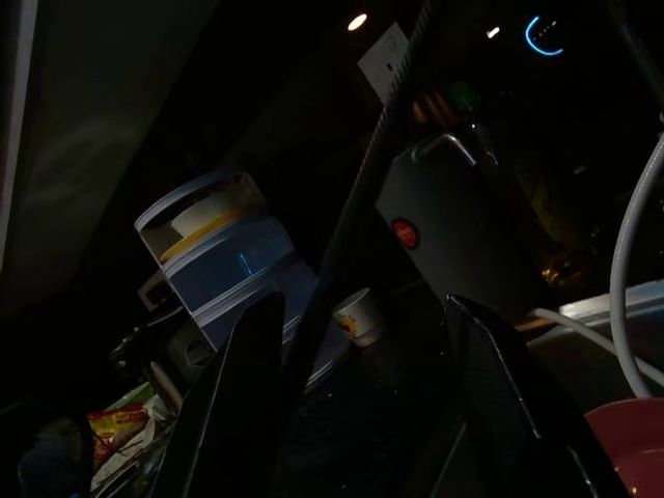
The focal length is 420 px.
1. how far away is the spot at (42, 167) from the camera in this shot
Its depth is about 78.2 centimetres.
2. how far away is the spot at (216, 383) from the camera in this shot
Its depth is about 7.2 centimetres.
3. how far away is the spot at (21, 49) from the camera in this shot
Its depth is about 50.4 centimetres.
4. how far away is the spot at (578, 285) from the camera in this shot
Its depth is about 46.8 centimetres.
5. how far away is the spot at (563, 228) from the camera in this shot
Its depth is about 46.3 centimetres.
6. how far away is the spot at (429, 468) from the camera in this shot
Its depth is about 37.8 centimetres.
